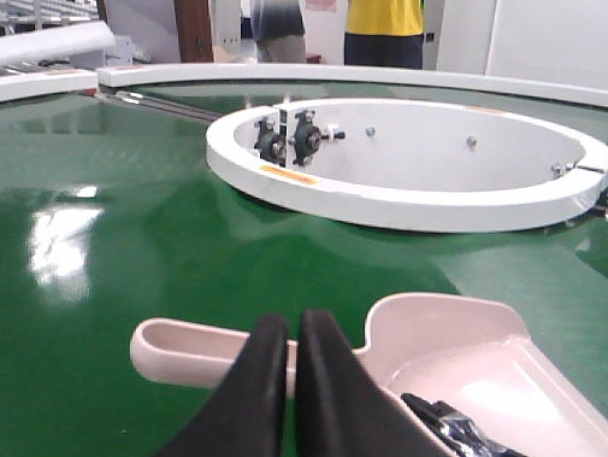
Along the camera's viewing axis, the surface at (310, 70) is 162 cm out.
